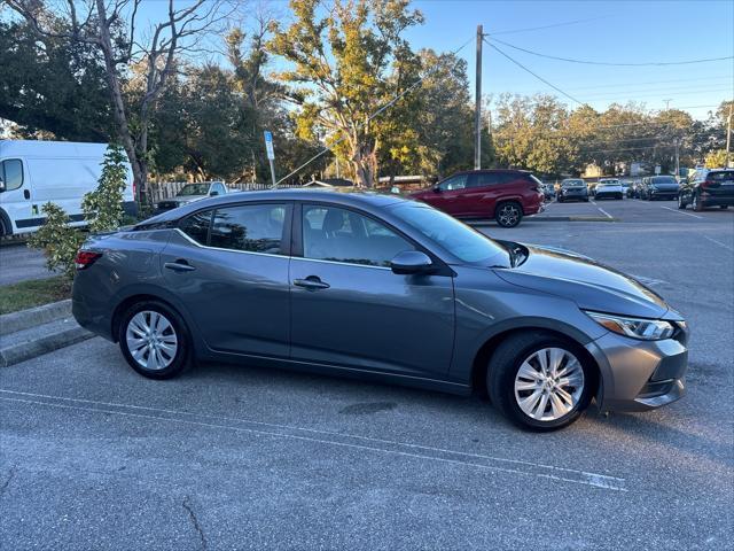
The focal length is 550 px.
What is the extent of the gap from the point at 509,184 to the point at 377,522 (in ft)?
48.6

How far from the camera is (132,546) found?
2561 mm

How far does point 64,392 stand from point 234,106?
29387 mm

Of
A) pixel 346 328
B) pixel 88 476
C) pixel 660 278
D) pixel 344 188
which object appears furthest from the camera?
pixel 660 278

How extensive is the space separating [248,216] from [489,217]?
13294mm

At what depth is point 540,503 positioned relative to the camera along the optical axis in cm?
286

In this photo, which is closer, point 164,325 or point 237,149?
point 164,325

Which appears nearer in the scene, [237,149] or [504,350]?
[504,350]

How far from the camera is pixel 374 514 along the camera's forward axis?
9.09 ft

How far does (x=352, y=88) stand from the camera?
28859mm

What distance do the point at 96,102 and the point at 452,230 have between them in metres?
21.7

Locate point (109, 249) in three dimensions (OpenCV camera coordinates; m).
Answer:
(-2.21, -0.22, 4.68)

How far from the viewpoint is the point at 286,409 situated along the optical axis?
4.00 m

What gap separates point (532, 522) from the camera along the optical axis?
2705 millimetres

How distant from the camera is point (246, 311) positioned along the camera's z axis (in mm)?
4199

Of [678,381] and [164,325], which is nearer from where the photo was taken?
[678,381]

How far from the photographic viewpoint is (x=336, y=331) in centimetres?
394

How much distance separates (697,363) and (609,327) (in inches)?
80.9

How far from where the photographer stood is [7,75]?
19234 millimetres

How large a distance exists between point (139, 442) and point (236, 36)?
37396mm

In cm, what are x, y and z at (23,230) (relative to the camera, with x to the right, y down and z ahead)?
(-875, -115, 1390)

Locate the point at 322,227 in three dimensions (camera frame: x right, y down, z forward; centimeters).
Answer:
(-33, -36, 410)

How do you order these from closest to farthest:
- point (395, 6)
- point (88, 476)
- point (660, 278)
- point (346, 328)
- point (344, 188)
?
point (88, 476) → point (346, 328) → point (344, 188) → point (660, 278) → point (395, 6)
